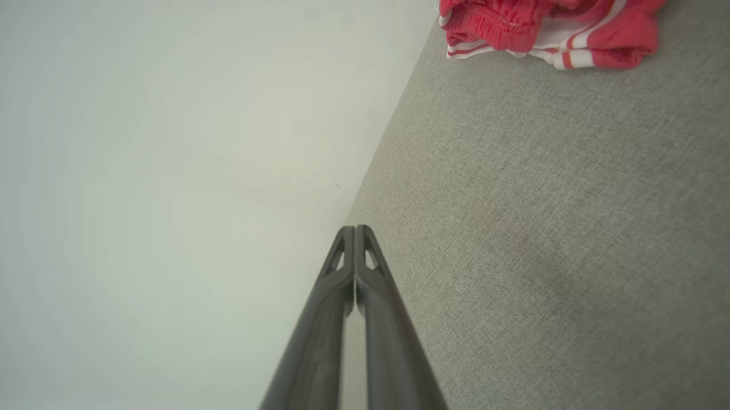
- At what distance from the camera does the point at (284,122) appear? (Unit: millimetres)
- 569 mm.
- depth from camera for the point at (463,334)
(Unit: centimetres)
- 18.4 cm.
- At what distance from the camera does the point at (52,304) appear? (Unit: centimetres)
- 68.9 cm.
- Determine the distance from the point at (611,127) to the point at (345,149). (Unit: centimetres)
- 50.7 cm.
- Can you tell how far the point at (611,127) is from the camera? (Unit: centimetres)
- 13.4 cm.
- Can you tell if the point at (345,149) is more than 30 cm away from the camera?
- Yes.
